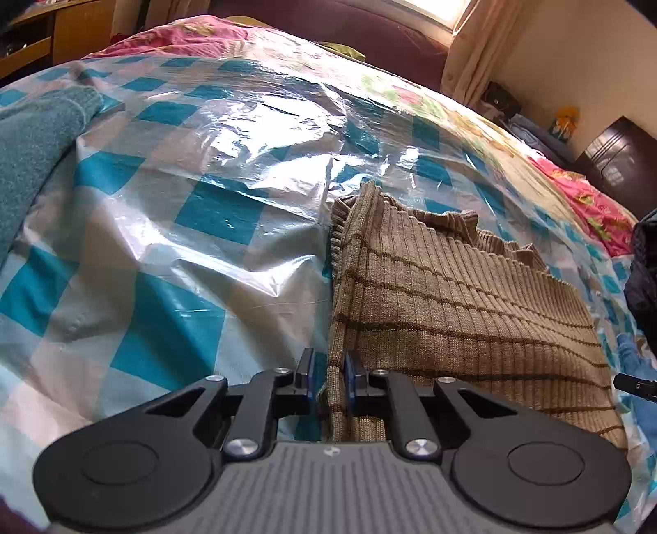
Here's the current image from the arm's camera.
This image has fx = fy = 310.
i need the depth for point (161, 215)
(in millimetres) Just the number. 182
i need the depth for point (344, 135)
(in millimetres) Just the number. 353
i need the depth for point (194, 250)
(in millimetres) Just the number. 174
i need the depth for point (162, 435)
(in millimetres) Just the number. 57
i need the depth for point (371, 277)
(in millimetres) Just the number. 186
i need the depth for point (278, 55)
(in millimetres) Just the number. 556
